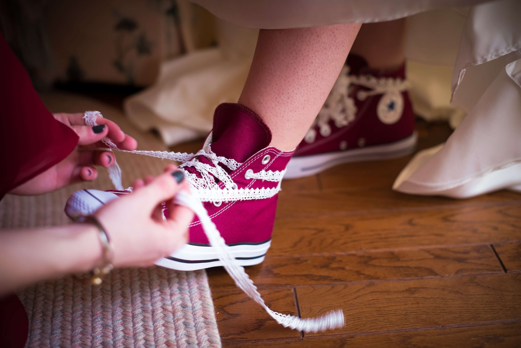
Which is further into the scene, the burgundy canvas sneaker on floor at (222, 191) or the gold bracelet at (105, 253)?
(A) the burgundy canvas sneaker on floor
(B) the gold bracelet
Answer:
A
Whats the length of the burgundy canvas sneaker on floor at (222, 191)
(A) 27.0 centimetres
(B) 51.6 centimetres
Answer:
A
